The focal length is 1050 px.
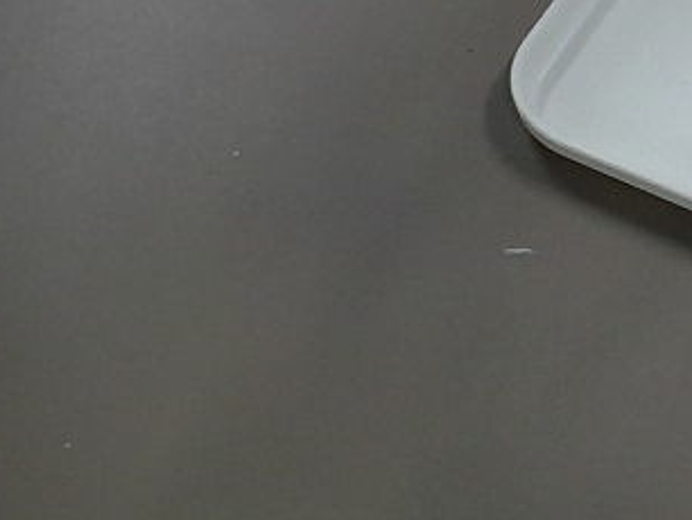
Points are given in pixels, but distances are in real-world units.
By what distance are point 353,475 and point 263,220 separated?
10.0cm

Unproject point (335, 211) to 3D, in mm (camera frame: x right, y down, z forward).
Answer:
(-4, -17, 367)

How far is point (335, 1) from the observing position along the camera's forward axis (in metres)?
0.42

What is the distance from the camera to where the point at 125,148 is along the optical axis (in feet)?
1.30

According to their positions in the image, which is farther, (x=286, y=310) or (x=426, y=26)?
(x=426, y=26)

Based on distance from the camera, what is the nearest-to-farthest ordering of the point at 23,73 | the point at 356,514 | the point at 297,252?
the point at 356,514 < the point at 297,252 < the point at 23,73

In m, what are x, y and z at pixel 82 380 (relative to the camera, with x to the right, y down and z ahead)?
(-0.088, 0.040, 0.349)

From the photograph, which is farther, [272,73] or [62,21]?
[62,21]

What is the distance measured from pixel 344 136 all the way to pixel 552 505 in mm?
153

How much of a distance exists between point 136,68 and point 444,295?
162mm

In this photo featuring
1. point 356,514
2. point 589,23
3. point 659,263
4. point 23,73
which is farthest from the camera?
point 23,73

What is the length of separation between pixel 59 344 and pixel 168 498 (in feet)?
0.23

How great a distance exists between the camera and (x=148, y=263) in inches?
14.49

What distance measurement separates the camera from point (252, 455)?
32.6cm

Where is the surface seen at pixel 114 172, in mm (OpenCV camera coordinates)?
(-87, -33, 391)

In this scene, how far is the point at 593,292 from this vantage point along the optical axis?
0.34 m

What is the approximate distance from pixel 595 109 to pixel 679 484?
0.14 m

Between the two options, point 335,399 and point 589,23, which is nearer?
point 335,399

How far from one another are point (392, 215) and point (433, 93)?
5.5 cm

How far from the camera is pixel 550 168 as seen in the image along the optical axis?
0.36 metres

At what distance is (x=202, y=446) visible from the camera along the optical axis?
1.085 ft

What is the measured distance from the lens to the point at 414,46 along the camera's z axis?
399 millimetres

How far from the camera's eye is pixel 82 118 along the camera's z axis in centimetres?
40.7
